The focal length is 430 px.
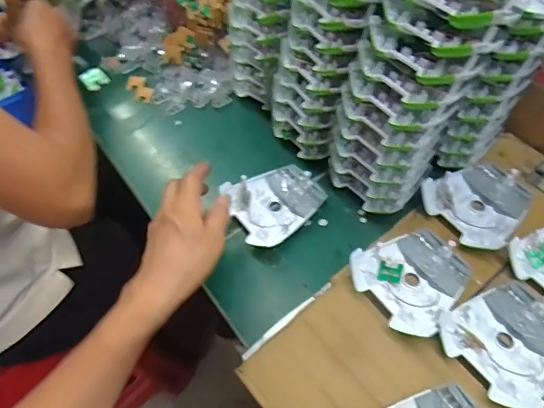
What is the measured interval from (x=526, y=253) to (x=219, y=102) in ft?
1.413

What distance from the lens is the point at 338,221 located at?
1.668 ft

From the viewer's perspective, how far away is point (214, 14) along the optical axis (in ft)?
2.061

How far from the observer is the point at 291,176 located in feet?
1.749

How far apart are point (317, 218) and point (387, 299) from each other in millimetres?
129

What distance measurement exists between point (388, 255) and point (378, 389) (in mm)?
133

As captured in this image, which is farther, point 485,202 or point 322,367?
point 485,202

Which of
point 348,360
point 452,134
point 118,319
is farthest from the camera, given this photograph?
point 452,134

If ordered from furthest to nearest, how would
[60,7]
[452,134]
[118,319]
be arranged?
[60,7]
[452,134]
[118,319]

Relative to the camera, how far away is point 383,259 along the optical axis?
0.454m

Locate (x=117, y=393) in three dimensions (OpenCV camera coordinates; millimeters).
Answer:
(-133, 163, 371)

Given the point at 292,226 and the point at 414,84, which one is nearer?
the point at 414,84

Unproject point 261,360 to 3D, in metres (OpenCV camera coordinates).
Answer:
(-0.010, 0.151, 0.417)

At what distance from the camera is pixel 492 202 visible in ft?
1.589

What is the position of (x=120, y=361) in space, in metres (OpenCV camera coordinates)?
(-0.127, 0.132, 0.363)

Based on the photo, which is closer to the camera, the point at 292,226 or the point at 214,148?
the point at 292,226

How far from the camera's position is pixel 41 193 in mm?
428

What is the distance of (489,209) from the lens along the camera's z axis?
48.2cm

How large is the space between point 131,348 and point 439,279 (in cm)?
30.0

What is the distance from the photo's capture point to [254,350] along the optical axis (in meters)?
0.428

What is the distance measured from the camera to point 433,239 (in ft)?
1.517

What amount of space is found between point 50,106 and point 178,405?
2.737 feet

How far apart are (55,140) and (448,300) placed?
0.423m
